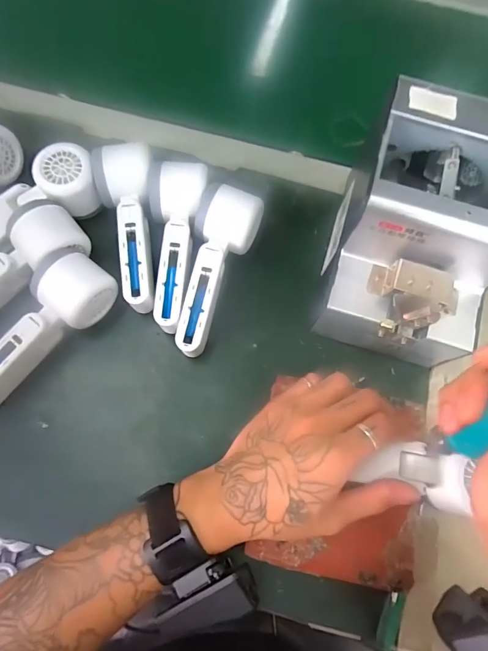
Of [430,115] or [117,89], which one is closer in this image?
[430,115]

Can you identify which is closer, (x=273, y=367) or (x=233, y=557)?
(x=233, y=557)

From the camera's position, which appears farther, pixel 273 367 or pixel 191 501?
pixel 273 367

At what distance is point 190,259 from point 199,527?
225 millimetres

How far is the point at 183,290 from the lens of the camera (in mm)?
371

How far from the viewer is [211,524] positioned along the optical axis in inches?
10.99

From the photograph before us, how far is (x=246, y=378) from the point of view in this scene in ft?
1.290

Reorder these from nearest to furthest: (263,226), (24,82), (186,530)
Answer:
(186,530) → (263,226) → (24,82)

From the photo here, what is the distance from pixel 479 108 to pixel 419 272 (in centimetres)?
13.0

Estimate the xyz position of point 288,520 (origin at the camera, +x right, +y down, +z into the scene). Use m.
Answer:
(0.030, 0.133, 0.276)

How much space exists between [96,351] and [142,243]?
11.2 centimetres

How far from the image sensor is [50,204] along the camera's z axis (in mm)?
391

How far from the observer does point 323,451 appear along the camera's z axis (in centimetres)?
27.5

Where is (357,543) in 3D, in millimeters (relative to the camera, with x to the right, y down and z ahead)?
(89, 170, 319)

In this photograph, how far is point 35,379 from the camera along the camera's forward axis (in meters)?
0.377

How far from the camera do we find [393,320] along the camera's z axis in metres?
0.330

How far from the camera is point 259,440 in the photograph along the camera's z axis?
0.303 metres

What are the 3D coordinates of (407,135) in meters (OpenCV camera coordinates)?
(0.130, -0.151, 0.324)

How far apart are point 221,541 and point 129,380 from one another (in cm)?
17.3

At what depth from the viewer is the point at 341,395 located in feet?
1.010

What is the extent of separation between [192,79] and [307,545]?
1.505 m

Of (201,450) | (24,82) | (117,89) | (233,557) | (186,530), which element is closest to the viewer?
(186,530)

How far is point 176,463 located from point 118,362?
109 mm
